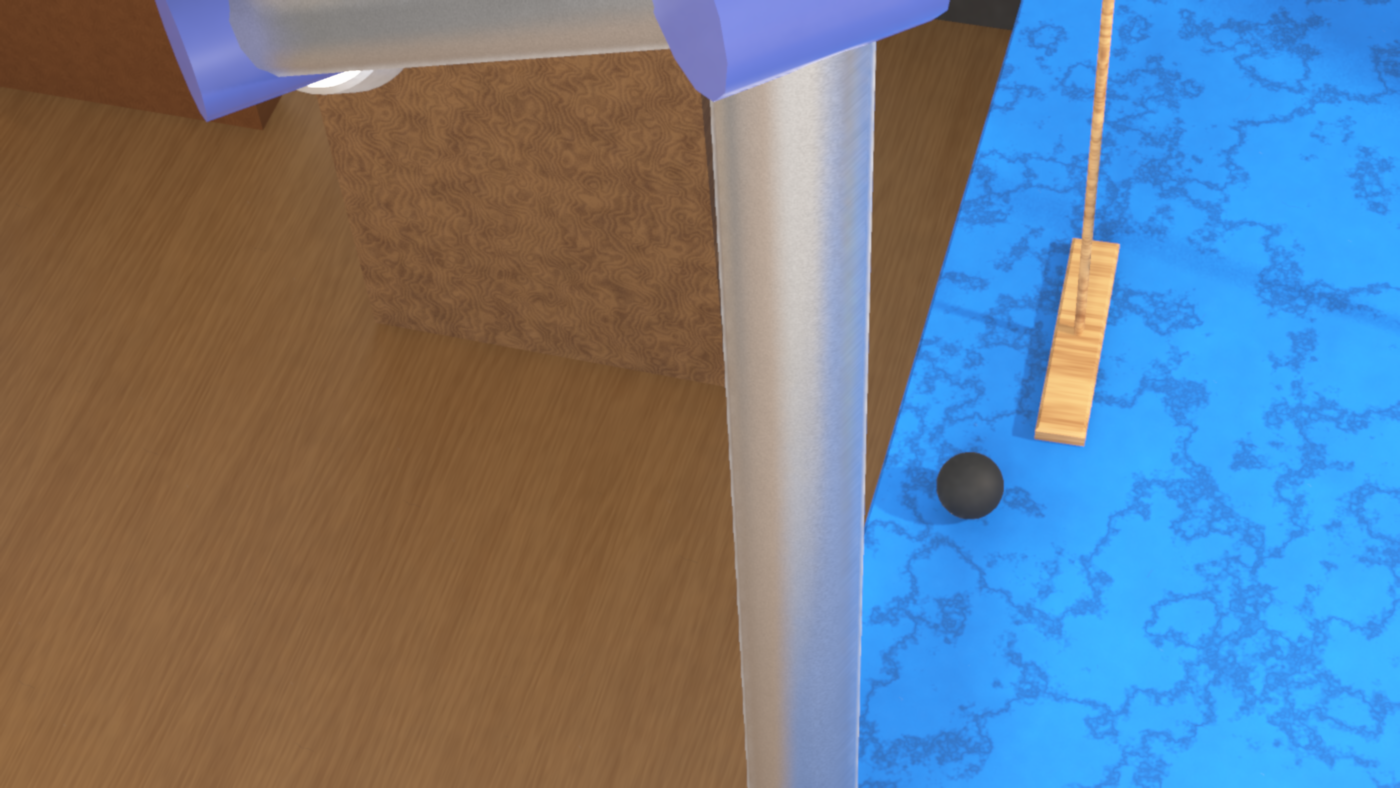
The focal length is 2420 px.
the spot at (x=526, y=359)/the ball at (x=970, y=485) farther from lens = spot at (x=526, y=359)
the spot at (x=961, y=494) camera distance (metres) = 1.40
farther from camera (the spot at (x=782, y=782) vs the spot at (x=819, y=526)) = spot at (x=782, y=782)
depth order the spot at (x=247, y=110) vs the spot at (x=1086, y=244) - farther = spot at (x=247, y=110)
